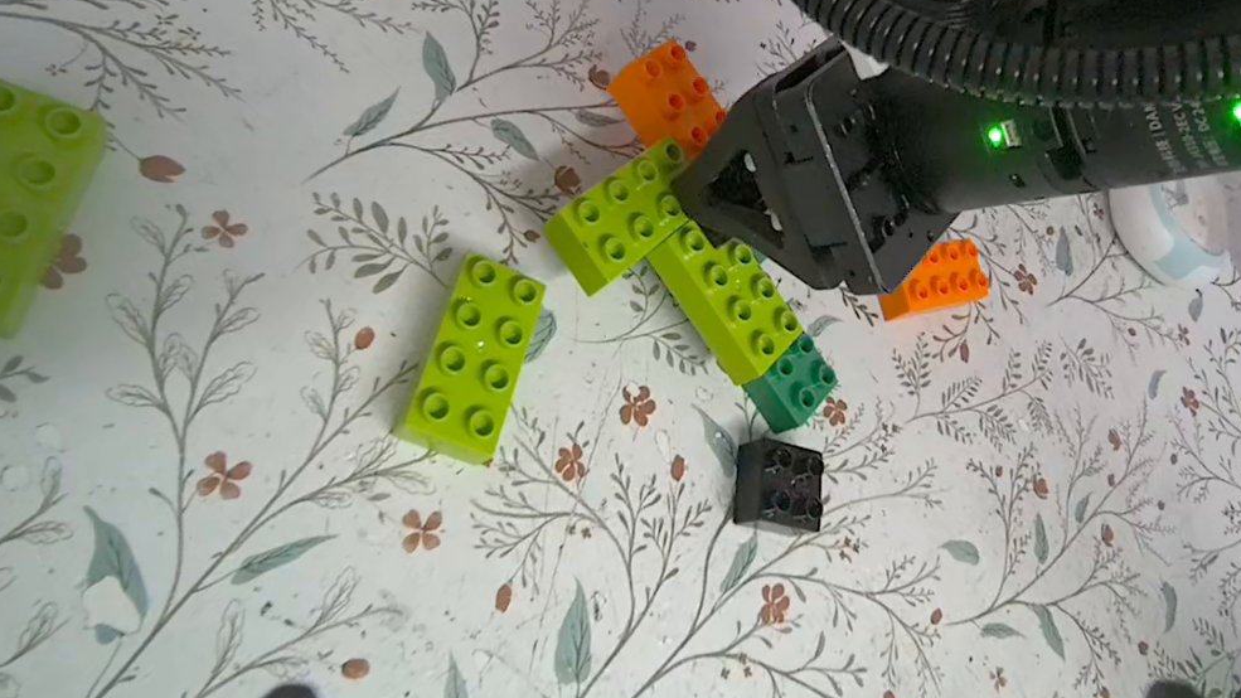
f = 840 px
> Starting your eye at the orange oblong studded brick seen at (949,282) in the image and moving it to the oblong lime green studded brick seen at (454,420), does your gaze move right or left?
Left
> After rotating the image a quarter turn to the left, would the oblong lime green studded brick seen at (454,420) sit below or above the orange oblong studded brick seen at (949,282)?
Below
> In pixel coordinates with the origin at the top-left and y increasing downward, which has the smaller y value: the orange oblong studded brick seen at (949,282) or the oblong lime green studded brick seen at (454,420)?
The orange oblong studded brick
